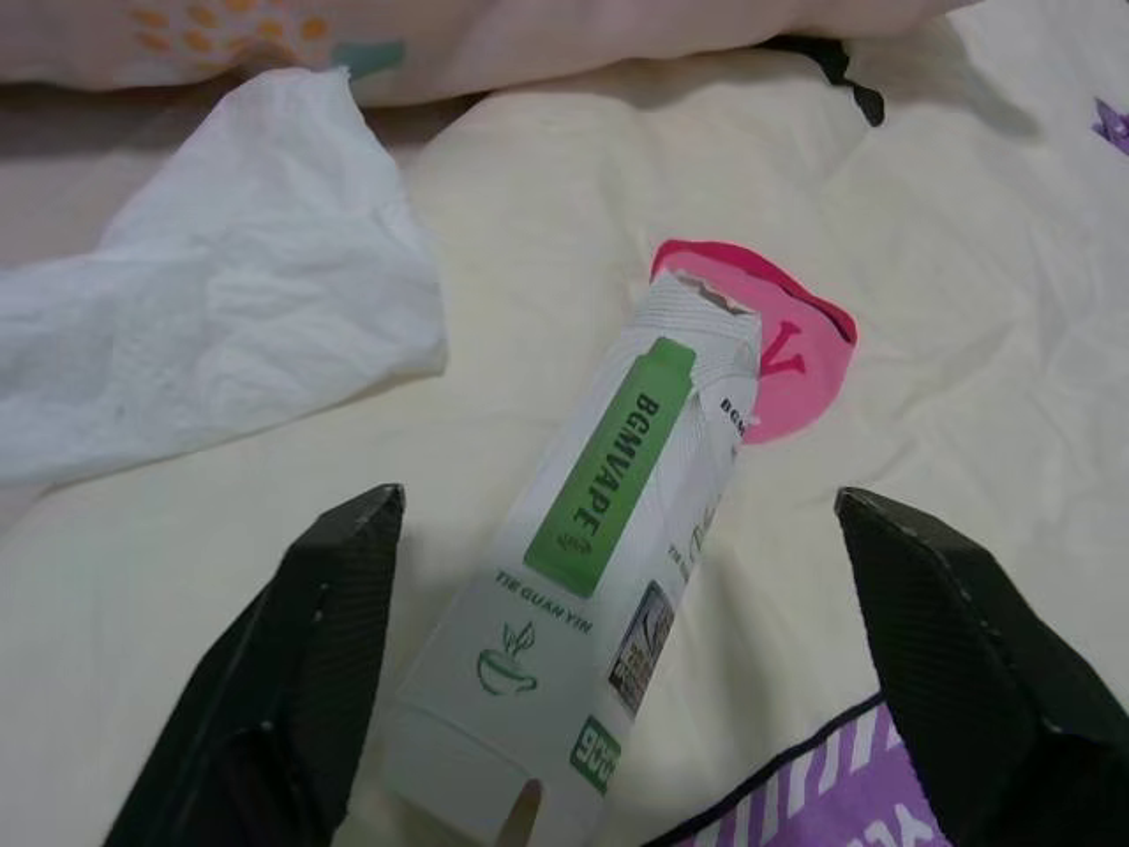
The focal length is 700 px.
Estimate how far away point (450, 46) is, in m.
0.217
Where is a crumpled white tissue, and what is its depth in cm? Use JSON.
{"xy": [212, 353], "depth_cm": 14.9}
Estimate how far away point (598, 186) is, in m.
0.223
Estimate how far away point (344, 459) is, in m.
0.158
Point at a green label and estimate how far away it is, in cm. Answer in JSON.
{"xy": [611, 468], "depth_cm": 15.6}
